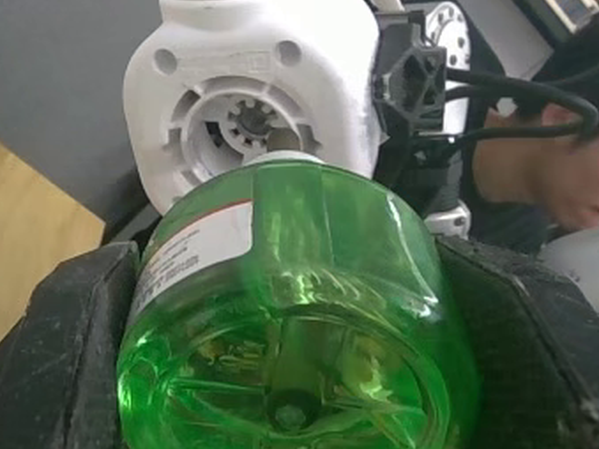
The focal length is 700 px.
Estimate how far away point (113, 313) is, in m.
0.083
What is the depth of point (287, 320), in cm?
7.5
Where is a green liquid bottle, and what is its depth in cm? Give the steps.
Pixel: (297, 379)
Opposite edges: (135, 304), (477, 389)
Size in the image = sqrt((477 - 135)^2 + (389 - 304)^2) = 352 px
Actual size: about 4.0 cm
Depth = focal length * actual size / size in the image = 700 * 4.0 / 352 = 8.0 cm
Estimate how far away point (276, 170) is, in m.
0.096
